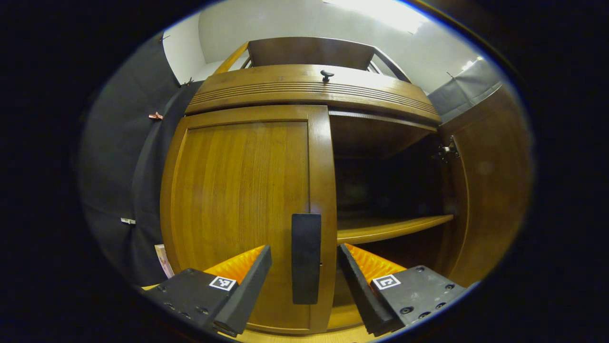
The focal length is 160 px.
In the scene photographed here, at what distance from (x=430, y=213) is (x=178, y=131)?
58.7 centimetres

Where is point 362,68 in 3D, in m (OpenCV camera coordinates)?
(0.306, -0.615, 0.564)

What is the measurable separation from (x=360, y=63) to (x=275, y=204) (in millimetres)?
820

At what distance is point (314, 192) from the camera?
0.620ft

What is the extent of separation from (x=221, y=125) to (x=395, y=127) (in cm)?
33.2

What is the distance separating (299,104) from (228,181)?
17.8 cm

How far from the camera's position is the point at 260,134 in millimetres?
210

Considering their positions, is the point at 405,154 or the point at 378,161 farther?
the point at 378,161

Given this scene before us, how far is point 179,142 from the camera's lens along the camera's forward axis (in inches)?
7.74

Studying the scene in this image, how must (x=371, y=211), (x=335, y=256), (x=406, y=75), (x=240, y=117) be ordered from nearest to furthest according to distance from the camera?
(x=335, y=256), (x=240, y=117), (x=406, y=75), (x=371, y=211)

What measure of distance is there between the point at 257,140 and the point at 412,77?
533 mm

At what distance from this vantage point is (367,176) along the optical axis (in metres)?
0.568

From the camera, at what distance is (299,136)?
210mm

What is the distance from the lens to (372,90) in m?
0.241

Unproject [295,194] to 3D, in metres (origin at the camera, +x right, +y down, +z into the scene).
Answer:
(-0.011, 0.030, 0.191)

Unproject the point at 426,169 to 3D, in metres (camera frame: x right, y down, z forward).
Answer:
(0.315, -0.012, 0.299)

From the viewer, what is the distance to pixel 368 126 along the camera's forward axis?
0.896 feet

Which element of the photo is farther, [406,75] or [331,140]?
[406,75]

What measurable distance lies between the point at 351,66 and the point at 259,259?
0.882 m

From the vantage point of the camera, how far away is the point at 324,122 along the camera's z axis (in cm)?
21.5

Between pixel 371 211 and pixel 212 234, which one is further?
pixel 371 211

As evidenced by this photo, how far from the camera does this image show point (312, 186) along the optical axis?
0.625ft

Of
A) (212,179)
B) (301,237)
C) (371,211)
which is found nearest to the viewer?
(301,237)
